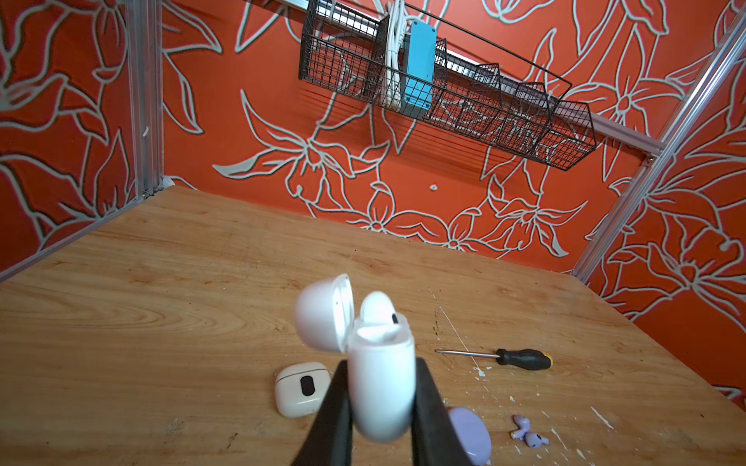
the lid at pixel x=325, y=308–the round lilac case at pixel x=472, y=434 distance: 27.7 centimetres
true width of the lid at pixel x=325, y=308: 1.9 centimetres
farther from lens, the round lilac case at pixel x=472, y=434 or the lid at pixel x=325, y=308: The round lilac case
